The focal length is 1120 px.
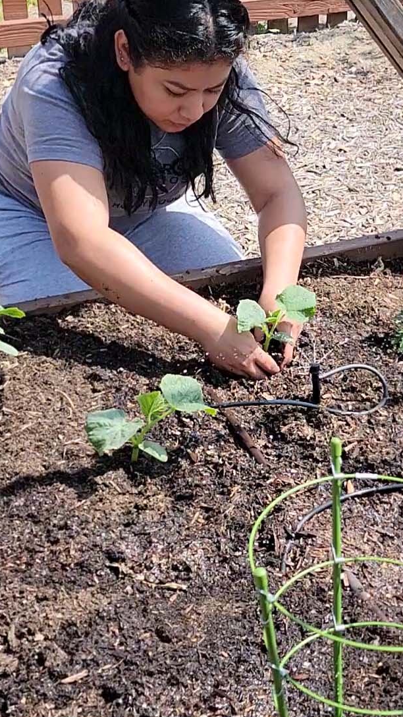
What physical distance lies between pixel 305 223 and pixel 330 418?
0.60m

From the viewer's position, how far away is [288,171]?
8.95 feet

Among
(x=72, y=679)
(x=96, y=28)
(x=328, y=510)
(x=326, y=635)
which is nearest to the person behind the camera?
(x=326, y=635)

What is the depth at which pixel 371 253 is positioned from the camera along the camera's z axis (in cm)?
276

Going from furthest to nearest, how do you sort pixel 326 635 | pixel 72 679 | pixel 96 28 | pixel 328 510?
1. pixel 96 28
2. pixel 328 510
3. pixel 72 679
4. pixel 326 635

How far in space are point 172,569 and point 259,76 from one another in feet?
13.6

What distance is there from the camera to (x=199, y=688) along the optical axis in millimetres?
1670

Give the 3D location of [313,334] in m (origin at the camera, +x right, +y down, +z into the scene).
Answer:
(0.25, -0.05, 2.48)

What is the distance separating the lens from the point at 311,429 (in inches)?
86.2

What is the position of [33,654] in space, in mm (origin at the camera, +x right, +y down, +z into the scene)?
(-257, 455, 1736)

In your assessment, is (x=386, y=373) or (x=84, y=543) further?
(x=386, y=373)

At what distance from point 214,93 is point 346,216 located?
6.83 feet

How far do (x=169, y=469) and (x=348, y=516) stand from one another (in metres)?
0.35

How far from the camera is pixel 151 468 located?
6.95ft

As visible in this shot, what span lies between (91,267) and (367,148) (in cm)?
279

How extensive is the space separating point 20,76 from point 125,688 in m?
1.41

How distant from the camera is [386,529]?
1960 millimetres

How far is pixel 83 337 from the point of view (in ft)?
8.14

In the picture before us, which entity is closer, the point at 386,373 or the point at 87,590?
the point at 87,590

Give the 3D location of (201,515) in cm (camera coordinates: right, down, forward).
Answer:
(0, 28, 199)

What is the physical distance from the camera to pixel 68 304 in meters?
2.57

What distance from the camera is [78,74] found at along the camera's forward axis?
2.40 metres

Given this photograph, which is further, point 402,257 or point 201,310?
point 402,257
